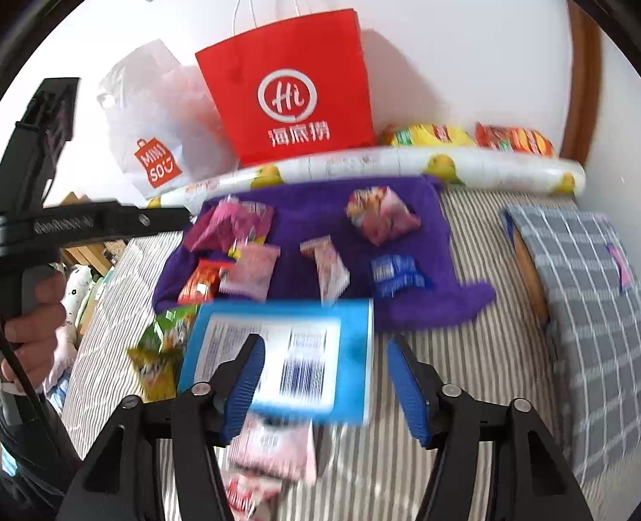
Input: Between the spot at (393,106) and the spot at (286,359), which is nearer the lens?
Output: The spot at (286,359)
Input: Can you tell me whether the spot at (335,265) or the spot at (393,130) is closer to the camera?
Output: The spot at (335,265)
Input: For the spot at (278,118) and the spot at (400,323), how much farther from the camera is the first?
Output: 13 cm
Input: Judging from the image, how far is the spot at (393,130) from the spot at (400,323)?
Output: 34 cm
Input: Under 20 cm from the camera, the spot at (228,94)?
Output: Nope
